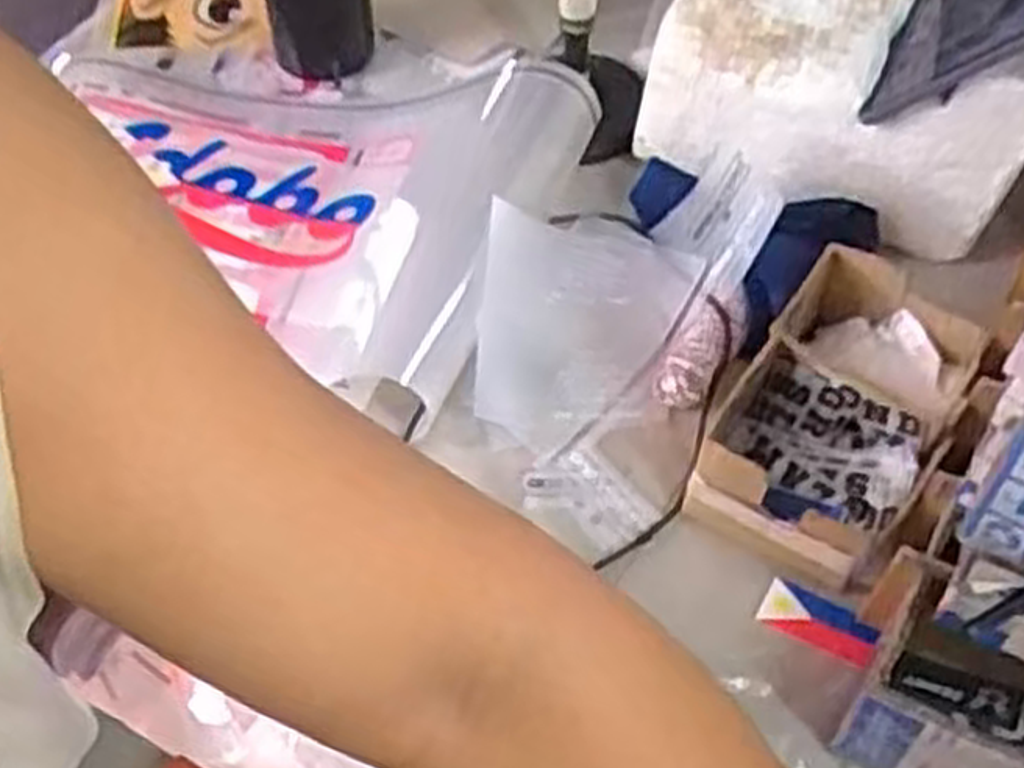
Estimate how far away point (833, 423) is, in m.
0.677
